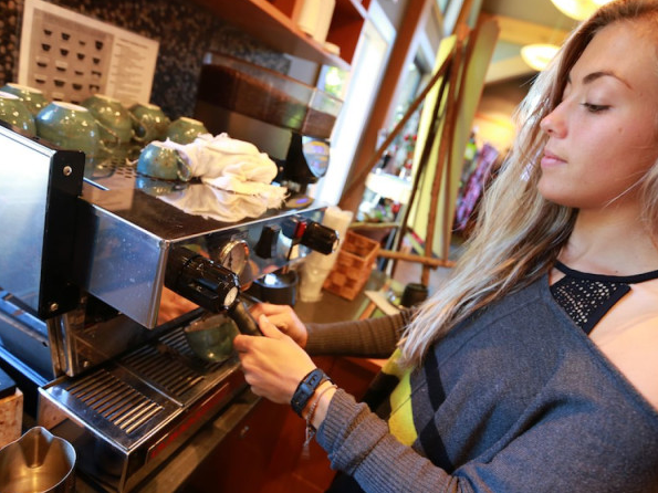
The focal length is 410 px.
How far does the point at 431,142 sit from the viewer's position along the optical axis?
2.14m

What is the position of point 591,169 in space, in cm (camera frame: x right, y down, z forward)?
(36, -10, 57)

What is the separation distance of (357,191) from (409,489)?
1.99m

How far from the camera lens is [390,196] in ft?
7.49

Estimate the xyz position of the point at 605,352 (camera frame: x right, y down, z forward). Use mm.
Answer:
(333, 128, 498)

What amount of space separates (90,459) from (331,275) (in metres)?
1.06

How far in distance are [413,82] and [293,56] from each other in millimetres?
3889

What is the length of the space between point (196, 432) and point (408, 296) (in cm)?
94

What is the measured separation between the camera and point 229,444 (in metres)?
1.32

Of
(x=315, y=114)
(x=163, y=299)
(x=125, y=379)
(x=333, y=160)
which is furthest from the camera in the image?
(x=333, y=160)

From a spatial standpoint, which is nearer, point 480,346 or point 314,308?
point 480,346

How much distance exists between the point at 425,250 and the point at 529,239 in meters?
1.27

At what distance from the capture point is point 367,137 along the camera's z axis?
2629 millimetres

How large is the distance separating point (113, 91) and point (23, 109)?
1.72ft

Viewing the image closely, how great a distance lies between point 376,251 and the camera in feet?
5.45

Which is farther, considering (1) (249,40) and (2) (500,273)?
(1) (249,40)

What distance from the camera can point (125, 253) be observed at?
501mm

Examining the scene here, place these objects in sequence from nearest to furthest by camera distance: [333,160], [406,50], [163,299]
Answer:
[163,299] → [406,50] → [333,160]

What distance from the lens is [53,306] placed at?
52cm

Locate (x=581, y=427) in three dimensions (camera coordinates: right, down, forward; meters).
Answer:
(0.27, 0.20, 0.45)

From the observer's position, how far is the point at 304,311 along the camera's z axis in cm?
137

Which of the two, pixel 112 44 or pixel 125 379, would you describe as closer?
pixel 125 379

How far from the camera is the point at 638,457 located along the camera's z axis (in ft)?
1.37
